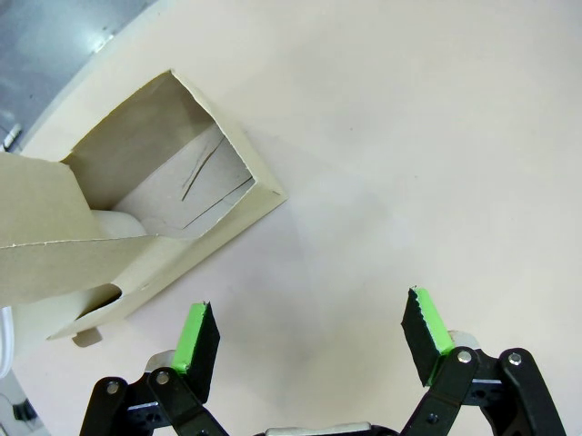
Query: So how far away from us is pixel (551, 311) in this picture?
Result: About 0.207 m.
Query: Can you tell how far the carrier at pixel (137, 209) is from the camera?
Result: About 0.263 m.
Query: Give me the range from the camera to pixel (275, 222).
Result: About 0.246 m.
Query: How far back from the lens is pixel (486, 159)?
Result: About 0.224 m.
